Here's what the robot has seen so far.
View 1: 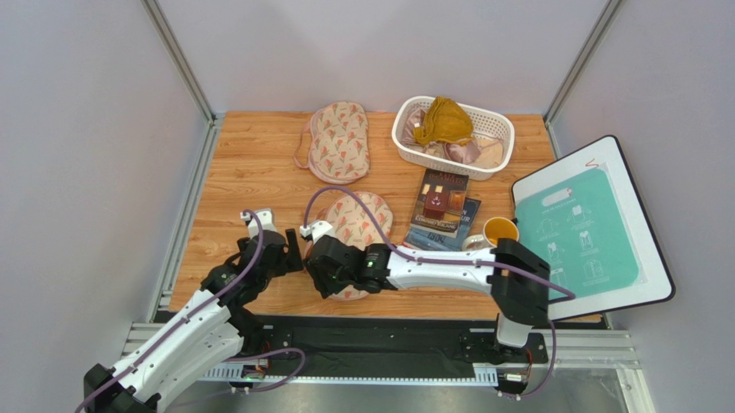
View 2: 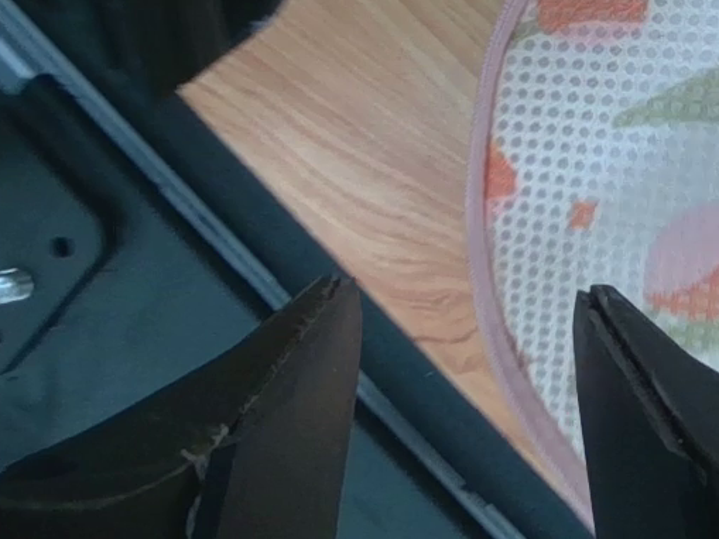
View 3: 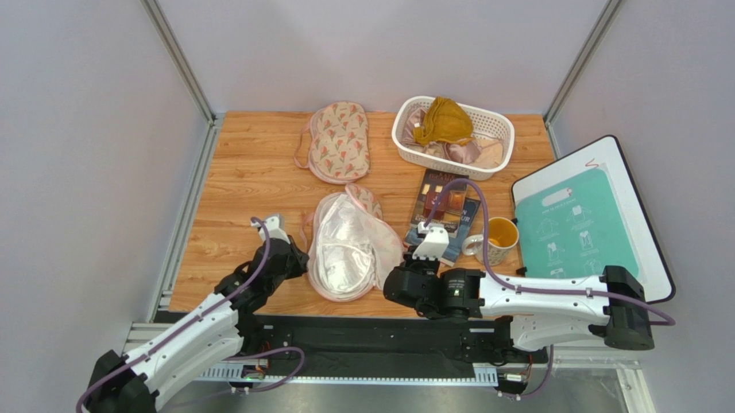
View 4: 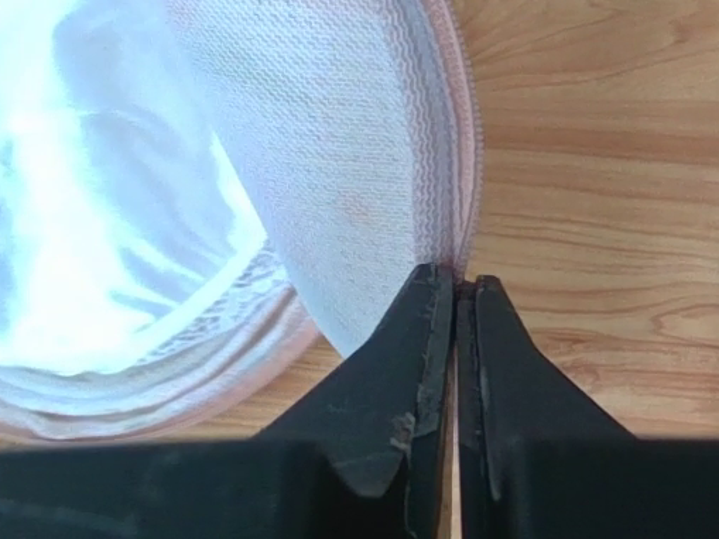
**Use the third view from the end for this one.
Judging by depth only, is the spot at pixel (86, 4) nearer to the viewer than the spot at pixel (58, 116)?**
yes

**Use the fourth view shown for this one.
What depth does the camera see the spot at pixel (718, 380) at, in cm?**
25.1 cm

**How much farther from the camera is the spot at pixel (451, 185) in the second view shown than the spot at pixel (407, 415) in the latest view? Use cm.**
14.4 cm

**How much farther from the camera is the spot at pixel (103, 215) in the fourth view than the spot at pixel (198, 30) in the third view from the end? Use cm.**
19.6 cm

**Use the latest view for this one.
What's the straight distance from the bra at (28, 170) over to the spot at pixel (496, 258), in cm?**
14.7 cm

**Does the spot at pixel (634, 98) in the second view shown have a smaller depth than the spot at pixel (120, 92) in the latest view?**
yes

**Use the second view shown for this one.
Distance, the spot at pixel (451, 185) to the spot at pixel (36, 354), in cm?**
13.9 cm

